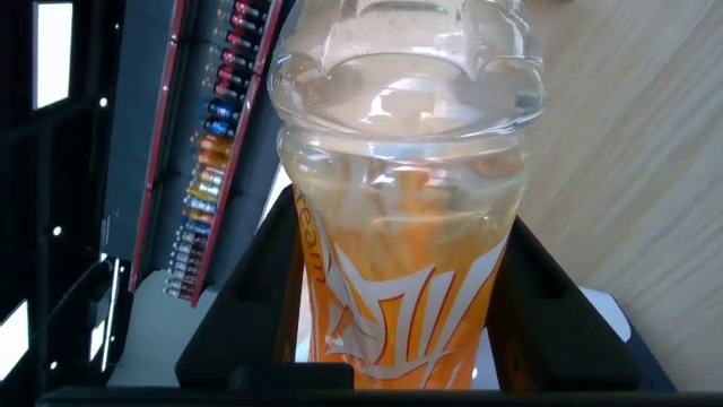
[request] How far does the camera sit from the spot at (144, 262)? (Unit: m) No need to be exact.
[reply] 2.30 m
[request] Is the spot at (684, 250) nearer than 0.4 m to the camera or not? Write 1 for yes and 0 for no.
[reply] 1
